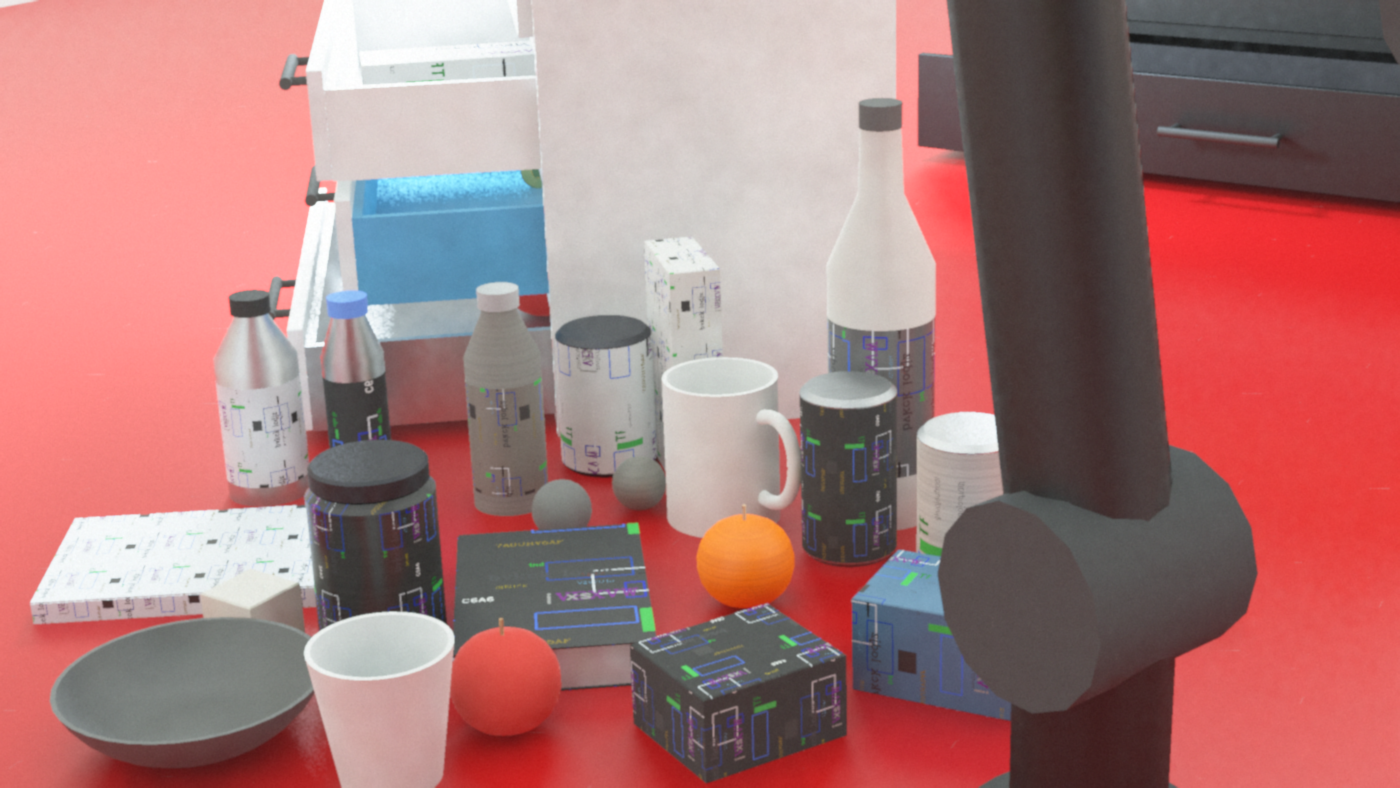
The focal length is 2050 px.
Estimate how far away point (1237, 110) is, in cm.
225.6
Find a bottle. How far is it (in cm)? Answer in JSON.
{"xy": [885, 291], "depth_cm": 140.2}
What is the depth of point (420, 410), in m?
1.66
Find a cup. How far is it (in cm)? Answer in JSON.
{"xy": [384, 710], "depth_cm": 110.7}
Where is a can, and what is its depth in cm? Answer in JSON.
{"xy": [848, 468], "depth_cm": 137.8}
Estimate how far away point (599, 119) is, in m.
1.58
